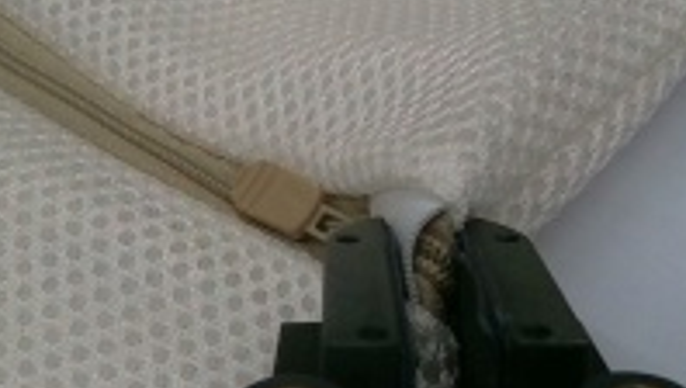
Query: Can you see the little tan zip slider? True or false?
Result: true
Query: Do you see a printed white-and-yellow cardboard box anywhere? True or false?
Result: false
